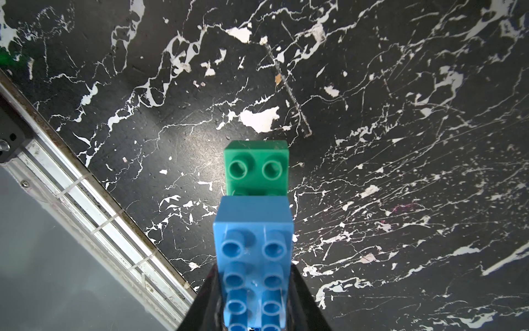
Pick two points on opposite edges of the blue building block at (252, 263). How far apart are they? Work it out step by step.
True size ≈ 3.1 cm
Opposite edges: (217, 263), (290, 263)
Apparent size = 290 − 217 = 73 px
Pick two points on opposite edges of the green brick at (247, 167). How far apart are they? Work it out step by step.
True size ≈ 3.0 cm
Opposite edges: (224, 167), (288, 167)
Apparent size = 288 − 224 = 64 px
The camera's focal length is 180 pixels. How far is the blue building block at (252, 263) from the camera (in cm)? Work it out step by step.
Depth = focal length × true size / apparent size = 180 × 3.1 / 73 = 7.6 cm
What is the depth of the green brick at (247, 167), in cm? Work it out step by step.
Depth = focal length × true size / apparent size = 180 × 3.0 / 64 = 8.4 cm
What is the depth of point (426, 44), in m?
0.160
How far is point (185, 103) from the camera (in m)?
0.195
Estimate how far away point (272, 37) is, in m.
0.168
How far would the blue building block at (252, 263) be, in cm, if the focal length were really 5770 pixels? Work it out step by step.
Depth = focal length × true size / apparent size = 5770 × 3.1 / 73 = 245.0 cm
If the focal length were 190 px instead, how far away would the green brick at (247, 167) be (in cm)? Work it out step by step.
Depth = focal length × true size / apparent size = 190 × 3.0 / 64 = 8.9 cm
